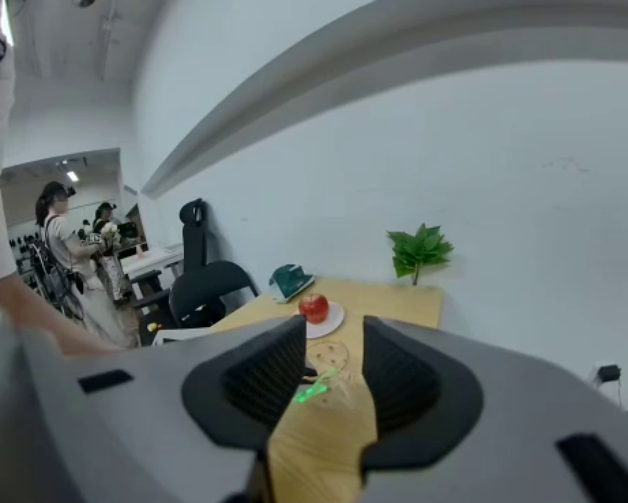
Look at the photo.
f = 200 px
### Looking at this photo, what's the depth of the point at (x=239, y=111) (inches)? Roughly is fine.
31

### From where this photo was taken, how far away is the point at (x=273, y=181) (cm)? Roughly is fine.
84

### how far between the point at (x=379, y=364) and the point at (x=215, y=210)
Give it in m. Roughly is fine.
1.39

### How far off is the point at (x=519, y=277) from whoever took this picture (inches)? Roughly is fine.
16

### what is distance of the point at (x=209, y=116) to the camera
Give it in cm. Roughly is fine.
76

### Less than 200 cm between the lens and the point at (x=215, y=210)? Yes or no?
Yes

